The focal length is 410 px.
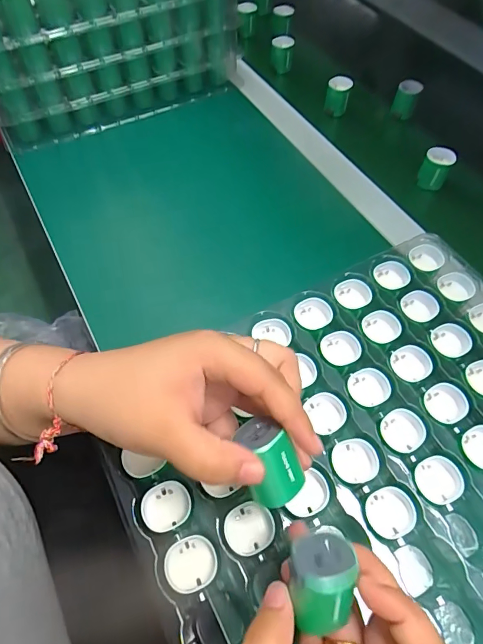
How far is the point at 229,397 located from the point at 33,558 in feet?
0.41

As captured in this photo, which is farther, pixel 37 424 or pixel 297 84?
pixel 297 84

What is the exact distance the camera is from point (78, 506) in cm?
31.6

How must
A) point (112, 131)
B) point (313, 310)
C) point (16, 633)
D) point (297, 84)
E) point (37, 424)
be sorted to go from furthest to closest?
point (297, 84), point (112, 131), point (313, 310), point (37, 424), point (16, 633)

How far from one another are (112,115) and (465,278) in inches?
17.11

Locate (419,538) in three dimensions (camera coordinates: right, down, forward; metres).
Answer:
(0.121, 0.147, 0.278)

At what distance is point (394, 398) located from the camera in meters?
0.29

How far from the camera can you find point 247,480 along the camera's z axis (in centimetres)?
19.1

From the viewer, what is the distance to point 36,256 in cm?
122.1

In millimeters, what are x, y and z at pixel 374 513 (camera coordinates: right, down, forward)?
(85, 123, 264)

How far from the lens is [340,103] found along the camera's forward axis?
0.53 meters

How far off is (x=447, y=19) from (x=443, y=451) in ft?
2.13

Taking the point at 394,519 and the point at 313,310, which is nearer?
the point at 394,519

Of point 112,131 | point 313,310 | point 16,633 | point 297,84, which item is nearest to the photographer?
point 16,633

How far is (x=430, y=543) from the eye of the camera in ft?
0.91

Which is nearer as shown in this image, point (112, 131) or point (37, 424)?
point (37, 424)

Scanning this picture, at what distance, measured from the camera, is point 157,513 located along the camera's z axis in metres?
0.26

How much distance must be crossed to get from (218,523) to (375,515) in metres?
0.10

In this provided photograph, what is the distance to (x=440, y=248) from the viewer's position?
364 millimetres

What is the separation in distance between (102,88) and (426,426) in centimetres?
48.6

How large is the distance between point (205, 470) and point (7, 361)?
0.453 ft

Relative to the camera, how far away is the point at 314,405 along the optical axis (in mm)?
301

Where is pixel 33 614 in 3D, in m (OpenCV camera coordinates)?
(-0.089, 0.125, 0.176)
